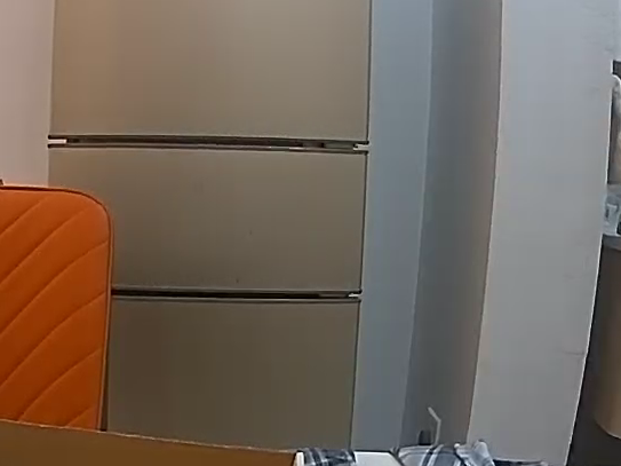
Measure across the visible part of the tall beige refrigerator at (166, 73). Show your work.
Actual size ≈ 50.3 cm
Edge pixels: (54, 70), (367, 81)
Size in the image = sqrt((367 - 54)^2 + (81 - 70)^2) = 313 px
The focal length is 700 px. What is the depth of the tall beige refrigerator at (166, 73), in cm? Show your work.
Depth = focal length * actual size / size in the image = 700 * 50.3 / 313 = 112.5 cm
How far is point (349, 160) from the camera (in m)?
1.11
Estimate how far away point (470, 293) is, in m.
1.32
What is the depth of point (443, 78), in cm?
150.2
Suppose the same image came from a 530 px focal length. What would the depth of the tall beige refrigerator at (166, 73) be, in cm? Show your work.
Depth = focal length * actual size / size in the image = 530 * 50.3 / 313 = 85.2 cm
